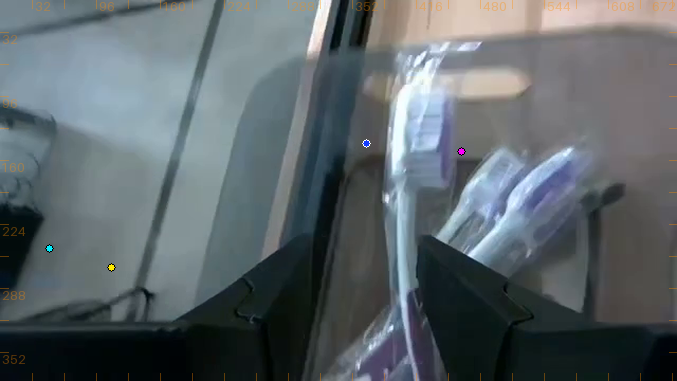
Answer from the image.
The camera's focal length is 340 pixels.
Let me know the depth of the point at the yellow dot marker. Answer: About 1652 mm
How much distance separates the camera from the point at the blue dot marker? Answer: About 198 mm
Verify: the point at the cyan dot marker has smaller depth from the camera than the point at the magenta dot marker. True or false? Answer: False
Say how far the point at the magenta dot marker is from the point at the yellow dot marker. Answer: About 1929 mm
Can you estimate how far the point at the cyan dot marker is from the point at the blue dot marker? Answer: About 2455 mm
